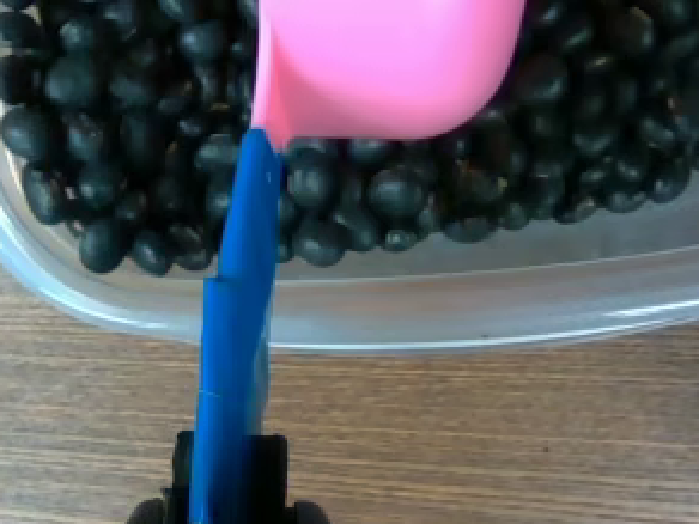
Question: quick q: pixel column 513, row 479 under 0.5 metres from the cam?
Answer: yes

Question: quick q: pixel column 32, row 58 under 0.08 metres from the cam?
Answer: no

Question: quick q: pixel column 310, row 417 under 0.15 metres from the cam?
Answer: no

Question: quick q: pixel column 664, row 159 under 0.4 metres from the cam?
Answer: yes

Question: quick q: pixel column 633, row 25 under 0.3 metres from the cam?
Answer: yes

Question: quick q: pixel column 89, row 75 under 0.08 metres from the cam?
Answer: no

